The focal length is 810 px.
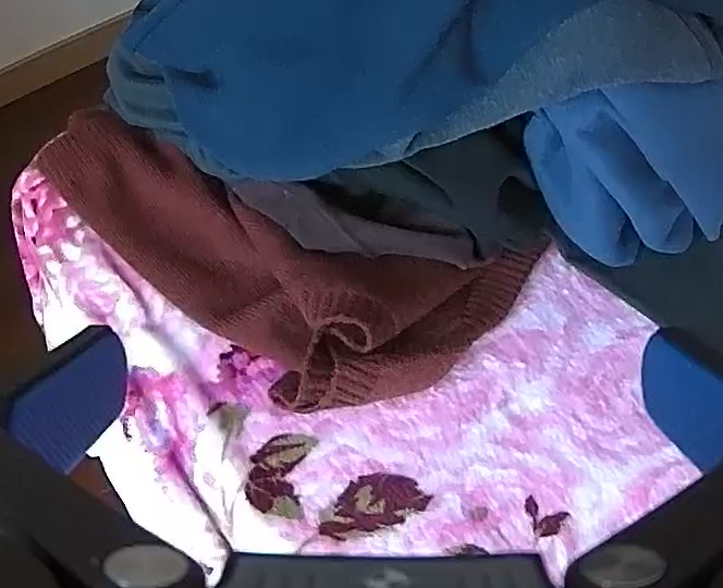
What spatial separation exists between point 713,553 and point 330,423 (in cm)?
44.8

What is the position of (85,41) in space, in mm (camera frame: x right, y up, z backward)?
(-544, 475, -1448)

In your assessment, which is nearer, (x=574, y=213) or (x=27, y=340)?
(x=574, y=213)

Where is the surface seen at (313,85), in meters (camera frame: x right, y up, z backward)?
(-0.029, 0.120, -0.456)

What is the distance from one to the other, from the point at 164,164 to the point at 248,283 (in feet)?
0.387

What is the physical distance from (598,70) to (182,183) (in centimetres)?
30.1

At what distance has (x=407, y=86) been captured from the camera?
440 mm

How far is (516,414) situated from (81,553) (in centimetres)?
46.5

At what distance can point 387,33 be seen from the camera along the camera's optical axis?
43.4 cm

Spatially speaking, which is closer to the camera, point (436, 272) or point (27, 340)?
point (436, 272)

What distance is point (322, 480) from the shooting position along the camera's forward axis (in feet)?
1.602

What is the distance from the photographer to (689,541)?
0.222 feet

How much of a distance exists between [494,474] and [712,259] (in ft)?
0.759

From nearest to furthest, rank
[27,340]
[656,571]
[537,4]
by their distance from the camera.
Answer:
[656,571], [537,4], [27,340]

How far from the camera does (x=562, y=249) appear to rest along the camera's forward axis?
57.2 cm

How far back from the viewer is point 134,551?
0.226 ft

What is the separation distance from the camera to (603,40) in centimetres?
41.7

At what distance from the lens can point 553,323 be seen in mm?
547

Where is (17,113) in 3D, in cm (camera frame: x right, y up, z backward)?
(-67.0, 32.9, -143.2)

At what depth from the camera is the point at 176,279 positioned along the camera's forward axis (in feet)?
1.760

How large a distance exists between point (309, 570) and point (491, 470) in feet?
1.455

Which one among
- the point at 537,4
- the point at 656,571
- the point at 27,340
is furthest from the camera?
the point at 27,340
